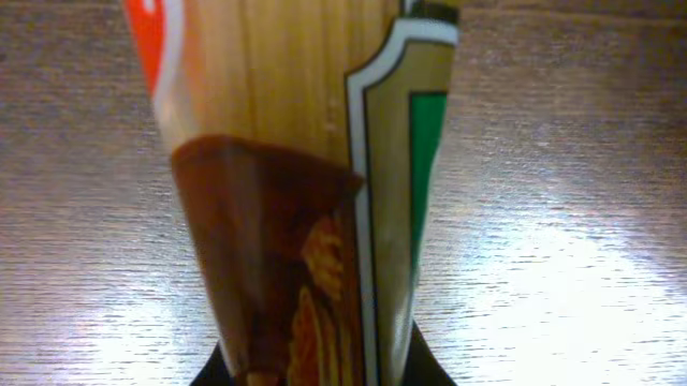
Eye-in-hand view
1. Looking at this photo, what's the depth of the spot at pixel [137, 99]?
Roughly 96 millimetres from the viewpoint.
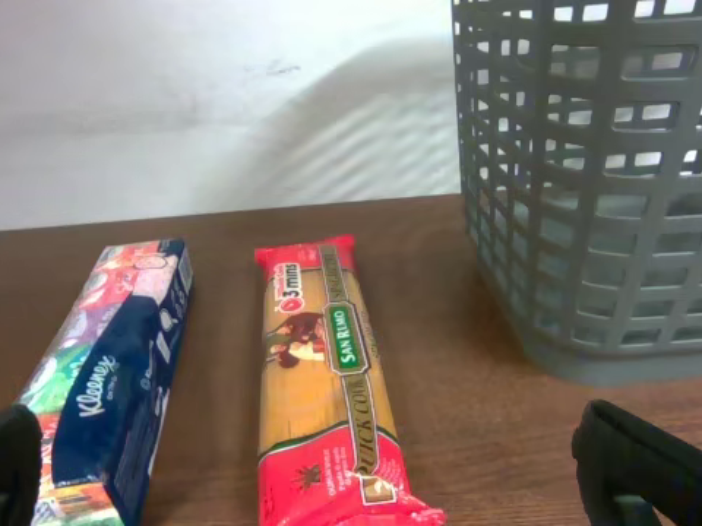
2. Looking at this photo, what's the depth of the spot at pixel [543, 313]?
Roughly 318 millimetres from the viewpoint.
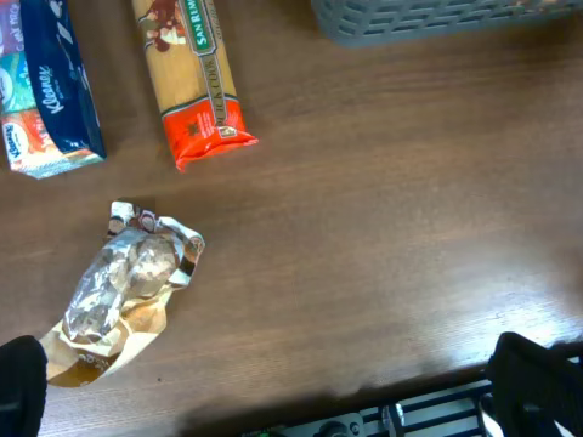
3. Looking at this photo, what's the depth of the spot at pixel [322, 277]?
Roughly 429 millimetres from the viewpoint.
